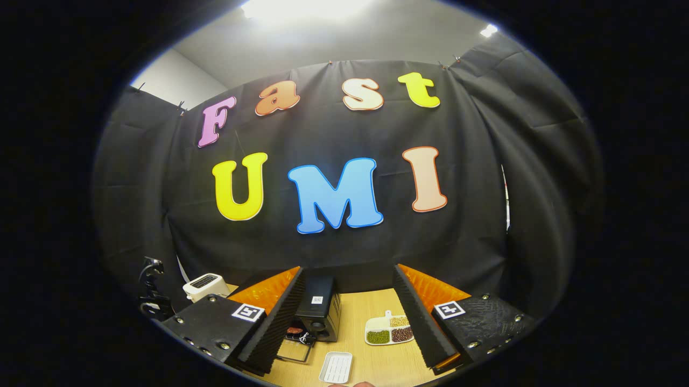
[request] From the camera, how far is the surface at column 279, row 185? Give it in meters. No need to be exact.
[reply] 0.66 m
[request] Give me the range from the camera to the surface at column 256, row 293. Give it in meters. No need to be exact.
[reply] 0.09 m
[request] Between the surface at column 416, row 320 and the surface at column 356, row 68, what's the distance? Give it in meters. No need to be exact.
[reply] 1.04 m
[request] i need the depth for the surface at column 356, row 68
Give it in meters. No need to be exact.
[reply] 0.67 m
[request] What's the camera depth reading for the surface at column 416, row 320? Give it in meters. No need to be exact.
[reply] 0.07 m
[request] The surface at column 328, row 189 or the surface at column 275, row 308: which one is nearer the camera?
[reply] The surface at column 275, row 308
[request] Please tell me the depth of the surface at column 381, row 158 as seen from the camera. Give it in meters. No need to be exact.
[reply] 0.65 m
